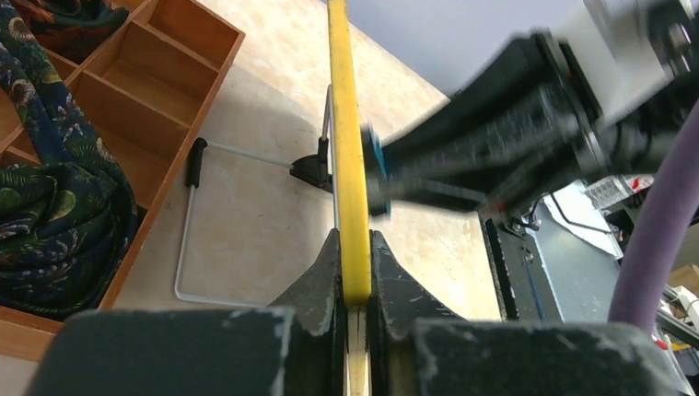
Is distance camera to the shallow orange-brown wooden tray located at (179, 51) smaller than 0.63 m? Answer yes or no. Yes
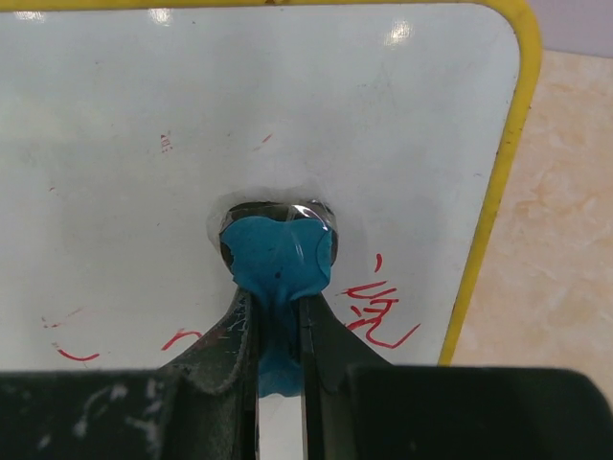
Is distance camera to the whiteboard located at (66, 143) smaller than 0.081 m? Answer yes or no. No
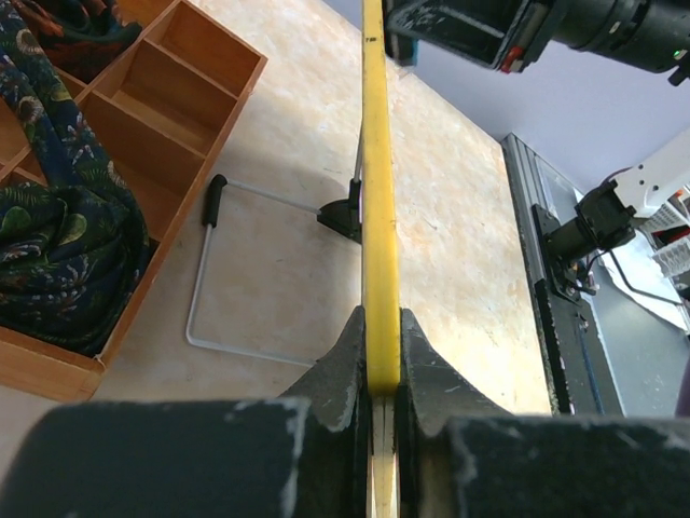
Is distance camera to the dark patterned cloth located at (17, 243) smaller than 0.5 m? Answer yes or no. Yes
